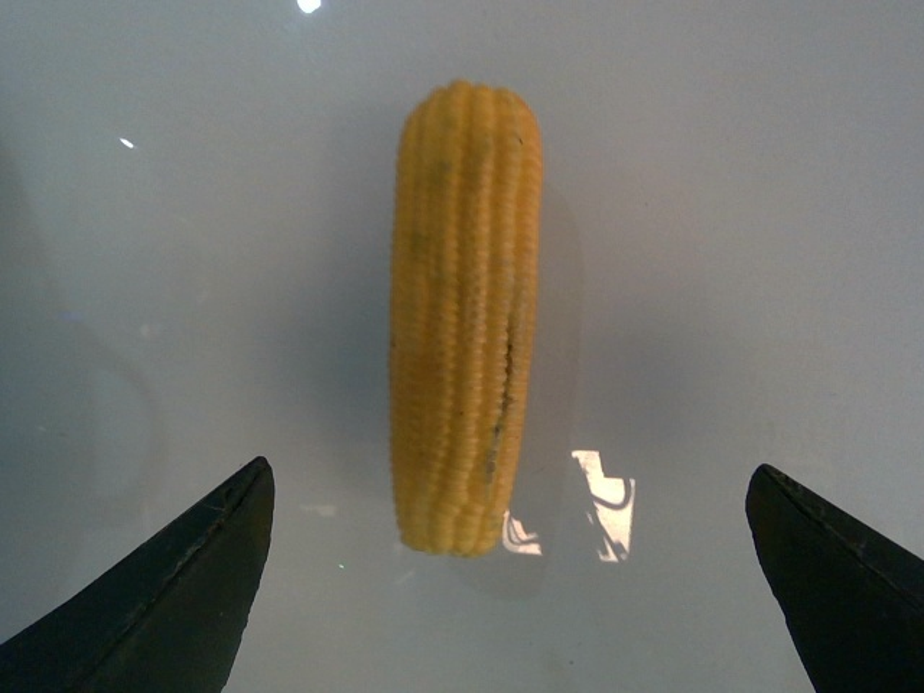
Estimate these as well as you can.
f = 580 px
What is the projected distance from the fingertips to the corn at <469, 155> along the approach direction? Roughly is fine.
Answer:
0.10 m
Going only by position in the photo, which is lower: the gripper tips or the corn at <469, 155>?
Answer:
the gripper tips
